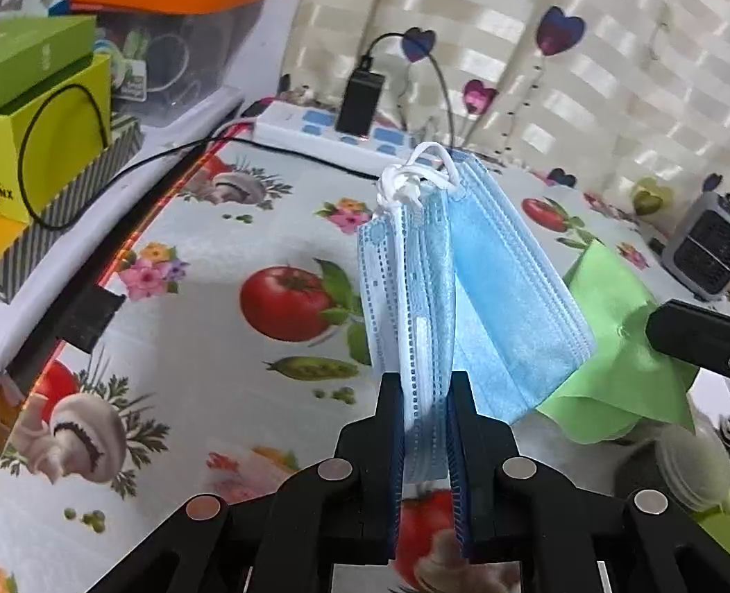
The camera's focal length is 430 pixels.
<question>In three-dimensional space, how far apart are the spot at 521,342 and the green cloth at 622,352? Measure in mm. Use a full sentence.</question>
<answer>The 3D distance between the spot at 521,342 and the green cloth at 622,352 comes to 51 millimetres.</answer>
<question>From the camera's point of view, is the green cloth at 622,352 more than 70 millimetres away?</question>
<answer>Yep.</answer>
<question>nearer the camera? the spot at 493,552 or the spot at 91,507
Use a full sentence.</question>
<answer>Depth-wise, of the spot at 493,552 and the spot at 91,507, the nearer is the spot at 493,552.</answer>
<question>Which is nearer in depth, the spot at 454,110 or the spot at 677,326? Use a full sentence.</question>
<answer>Weighing the spot at 454,110 against the spot at 677,326 for camera distance, the nearer is the spot at 677,326.</answer>
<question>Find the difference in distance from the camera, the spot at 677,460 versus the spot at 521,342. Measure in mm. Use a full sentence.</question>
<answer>Seen from the camera, the spot at 677,460 lies further off than the spot at 521,342 by about 65 millimetres.</answer>
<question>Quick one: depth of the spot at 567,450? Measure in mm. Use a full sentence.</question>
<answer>The spot at 567,450 is at a depth of 256 millimetres.</answer>
